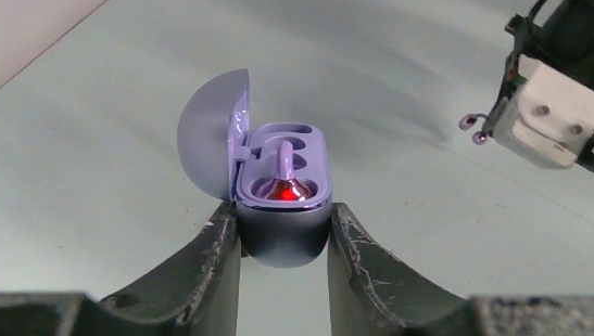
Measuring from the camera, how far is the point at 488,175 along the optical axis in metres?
0.438

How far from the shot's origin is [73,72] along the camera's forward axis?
1.738 feet

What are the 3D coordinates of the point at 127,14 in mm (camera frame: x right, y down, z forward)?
(-210, -190, 570)

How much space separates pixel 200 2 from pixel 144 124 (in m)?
0.183

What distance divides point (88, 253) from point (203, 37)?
27.2 cm

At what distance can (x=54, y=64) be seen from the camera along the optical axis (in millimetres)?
538

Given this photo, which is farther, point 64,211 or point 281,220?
point 64,211

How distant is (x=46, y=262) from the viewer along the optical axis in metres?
0.424

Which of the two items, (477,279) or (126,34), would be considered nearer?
(477,279)

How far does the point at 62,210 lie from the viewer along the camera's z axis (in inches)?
17.65

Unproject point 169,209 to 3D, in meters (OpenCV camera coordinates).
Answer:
(-0.120, 0.039, 0.441)

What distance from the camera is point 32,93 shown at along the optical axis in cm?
51.9

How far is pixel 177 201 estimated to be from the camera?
446 mm

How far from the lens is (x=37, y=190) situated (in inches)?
18.13

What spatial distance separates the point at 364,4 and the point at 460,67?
0.140 m

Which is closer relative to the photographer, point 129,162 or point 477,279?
point 477,279

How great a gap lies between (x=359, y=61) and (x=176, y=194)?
9.52 inches

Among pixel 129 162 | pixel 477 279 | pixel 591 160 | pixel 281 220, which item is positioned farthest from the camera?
pixel 129 162

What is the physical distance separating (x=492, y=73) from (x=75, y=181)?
44.4cm

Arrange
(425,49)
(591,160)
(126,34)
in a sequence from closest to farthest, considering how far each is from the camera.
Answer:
1. (591,160)
2. (425,49)
3. (126,34)

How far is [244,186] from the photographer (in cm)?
12.7

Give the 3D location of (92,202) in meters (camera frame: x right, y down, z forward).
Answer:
(-0.198, 0.033, 0.451)

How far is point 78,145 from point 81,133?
1.5 centimetres
